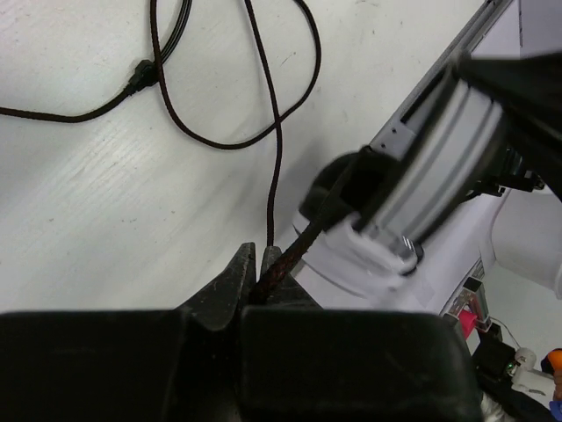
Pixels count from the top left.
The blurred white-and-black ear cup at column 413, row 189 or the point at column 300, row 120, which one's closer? the blurred white-and-black ear cup at column 413, row 189
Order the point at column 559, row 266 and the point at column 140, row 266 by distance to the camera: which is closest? the point at column 140, row 266
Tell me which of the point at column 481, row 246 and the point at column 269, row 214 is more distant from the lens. the point at column 481, row 246
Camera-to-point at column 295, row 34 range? 31.8 cm
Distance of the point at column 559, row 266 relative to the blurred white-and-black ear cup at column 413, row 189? 70.4 cm
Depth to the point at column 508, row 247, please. 77.6 cm
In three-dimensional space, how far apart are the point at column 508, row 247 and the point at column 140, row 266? 80.8 cm
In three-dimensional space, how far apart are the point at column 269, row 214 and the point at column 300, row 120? 10.2 cm
